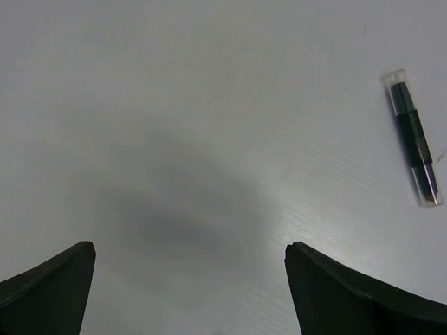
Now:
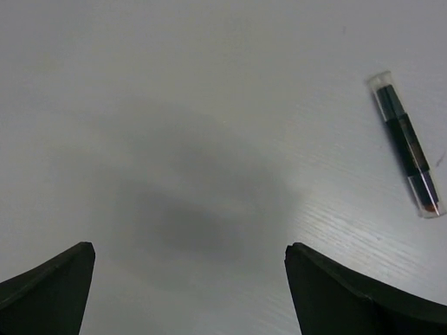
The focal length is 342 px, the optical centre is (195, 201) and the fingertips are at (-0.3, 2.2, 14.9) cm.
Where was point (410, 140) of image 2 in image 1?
[417, 134]
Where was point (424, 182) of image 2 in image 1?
[426, 173]
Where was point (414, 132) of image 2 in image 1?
[421, 127]
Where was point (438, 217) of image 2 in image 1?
[437, 206]
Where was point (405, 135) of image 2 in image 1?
[414, 129]
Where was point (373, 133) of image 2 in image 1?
[383, 128]
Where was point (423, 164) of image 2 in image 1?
[427, 157]
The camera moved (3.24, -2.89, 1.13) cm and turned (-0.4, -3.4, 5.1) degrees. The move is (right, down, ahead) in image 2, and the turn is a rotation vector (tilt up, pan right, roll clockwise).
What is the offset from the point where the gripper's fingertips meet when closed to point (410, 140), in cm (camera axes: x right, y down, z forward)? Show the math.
In image 1: (417, 134)
Lens distortion: small
With the camera's turn undone = (417, 134) rotated by (0.4, 3.4, -5.1) degrees = (440, 107)
Disparity in y = 107 - 140 = -33 px
Pixels from centre = 107 - 201 = -94 px
Depth = (focal length * move down - pixels from centre * move ahead) / disparity = (342 * (-2.89) - (-94) * 1.13) / (-33) = (-988.38 - (-106.22)) / (-33) = -882.16 / (-33) = 26.7 cm
Right of the camera ≈ 17.0 cm
Down from the camera ≈ -4.8 cm
From the fingertips = (right, down, depth) - fingertips = (17.0, -4.8, 26.7) - (-0.3, 2.2, 14.9) = (17.3, -7.0, 11.8) cm
If I closed now, would that point be between the fingertips? no
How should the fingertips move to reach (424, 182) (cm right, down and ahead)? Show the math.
In image 1: (426, 173)
Lens distortion: small
With the camera's turn undone = (426, 173) rotated by (0.4, 3.4, -5.1) degrees = (453, 147)
Disparity in y = 147 - 182 = -35 px
Pixels from centre = 147 - 201 = -54 px
Depth = (focal length * move down - pixels from centre * move ahead) / disparity = (342 * (-2.89) - (-54) * 1.13) / (-35) = (-988.38 - (-61.02)) / (-35) = -927.36 / (-35) = 26.5 cm
Right of the camera ≈ 18.0 cm
Down from the camera ≈ -1.5 cm
From the fingertips = (right, down, depth) - fingertips = (18.0, -1.5, 26.5) - (-0.3, 2.2, 14.9) = (18.3, -3.7, 11.6) cm
If I closed now, would that point be between the fingertips? no
